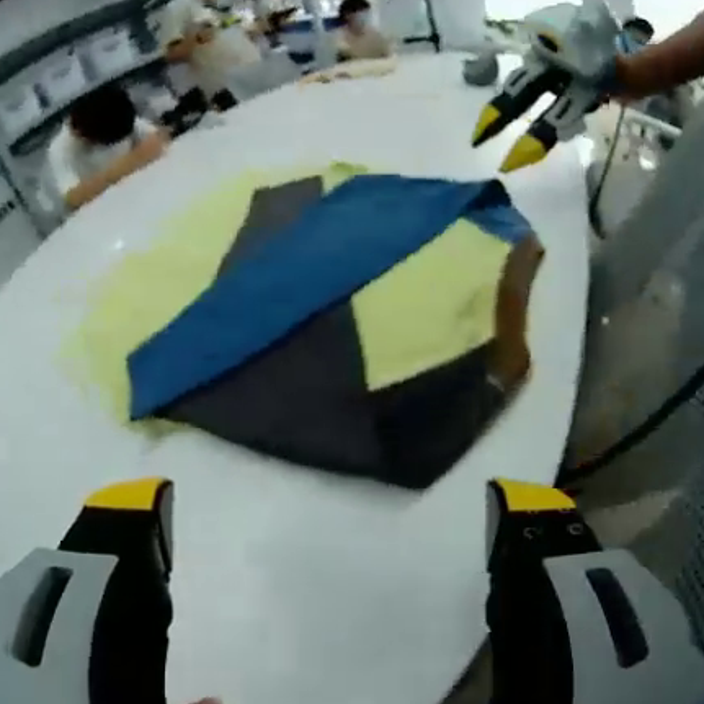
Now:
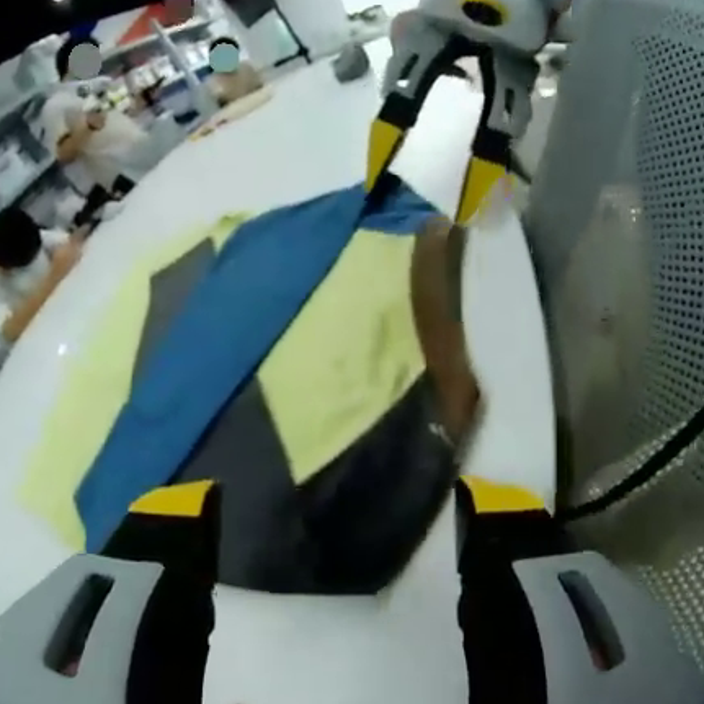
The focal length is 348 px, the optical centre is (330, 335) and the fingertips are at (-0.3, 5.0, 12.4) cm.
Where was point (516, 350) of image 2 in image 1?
[561, 347]
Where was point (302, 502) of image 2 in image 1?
[374, 402]
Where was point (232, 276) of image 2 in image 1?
[338, 216]
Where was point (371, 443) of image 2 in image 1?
[440, 375]
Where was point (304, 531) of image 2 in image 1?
[372, 423]
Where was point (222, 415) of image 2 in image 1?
[309, 322]
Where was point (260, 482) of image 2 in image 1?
[337, 380]
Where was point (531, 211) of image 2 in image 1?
[599, 260]
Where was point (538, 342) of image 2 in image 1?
[577, 347]
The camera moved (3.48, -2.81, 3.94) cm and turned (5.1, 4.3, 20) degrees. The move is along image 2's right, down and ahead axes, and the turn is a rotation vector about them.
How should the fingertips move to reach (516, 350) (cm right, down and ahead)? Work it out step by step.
In image 1: (561, 347)
Lens distortion: too large to triangulate
Depth: about 14.7 cm
Right of the camera: about 8.8 cm
Down from the camera: about 0.7 cm
From the fingertips = (right, down, depth) - fingertips = (8.8, 0.7, 14.7) - (-0.3, 5.0, 12.4) = (9.1, -4.3, 2.3) cm
If I closed now, would that point be between the fingertips? no
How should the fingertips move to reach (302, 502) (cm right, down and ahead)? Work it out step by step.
In image 1: (374, 402)
Lens distortion: too large to triangulate
Depth: about 14.1 cm
Right of the camera: about -1.2 cm
Down from the camera: about 7.4 cm
From the fingertips = (right, down, depth) - fingertips = (-1.2, 7.4, 14.1) - (-0.3, 5.0, 12.4) = (-0.9, 2.4, 1.7) cm
If I closed now, would that point be between the fingertips? no
